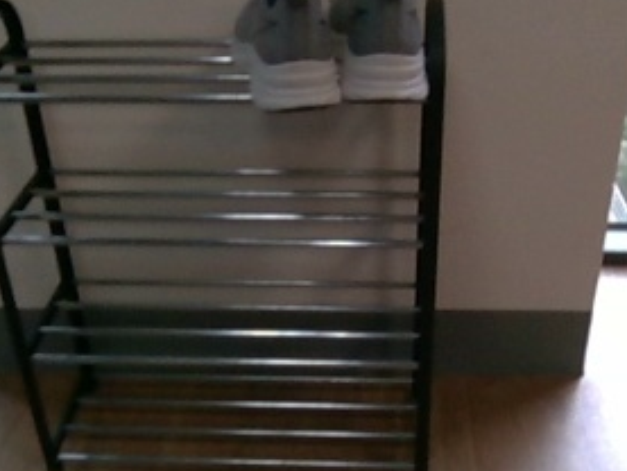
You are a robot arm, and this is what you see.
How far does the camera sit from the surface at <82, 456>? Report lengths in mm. 1112 millimetres.
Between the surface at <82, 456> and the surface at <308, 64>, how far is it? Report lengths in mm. 578 millimetres.
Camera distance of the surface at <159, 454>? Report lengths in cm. 111.2 centimetres.
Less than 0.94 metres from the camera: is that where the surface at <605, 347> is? No.
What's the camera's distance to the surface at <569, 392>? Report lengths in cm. 121.7 centimetres.
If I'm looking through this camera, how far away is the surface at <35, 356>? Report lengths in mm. 1170 millimetres.
